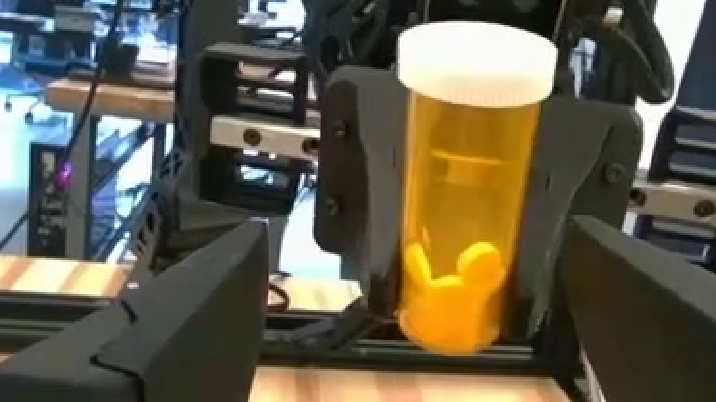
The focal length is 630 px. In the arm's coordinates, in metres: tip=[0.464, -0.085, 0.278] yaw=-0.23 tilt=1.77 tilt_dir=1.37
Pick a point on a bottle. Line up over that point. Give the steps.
Bottle: pixel (472, 201)
Spot straight below the gripper: (416, 247)
Gap right in the image ≈ 0.008 m
Gap up in the image ≈ 0.000 m
Image right, in the arm's axes = (cos(yaw), sin(yaw)) = (cos(-0.23), sin(-0.23)) = (0.974, -0.228)
Image up, in the arm's axes = (-sin(yaw), cos(yaw)) = (0.228, 0.974)
Move = gap right × image right + gap up × image up = 0.008 × (0.974, -0.228) + 0.000 × (0.228, 0.974) = (0.008, -0.002) m
Goal = tip + move = (0.464, -0.085) + (0.008, -0.002) = (0.472, -0.087) m
Distance to move = √(0.008² + (-0.002)²) = 0.008 m
Lined up before the move (within 0.02 m)? 0.008 < 0.02, so yes
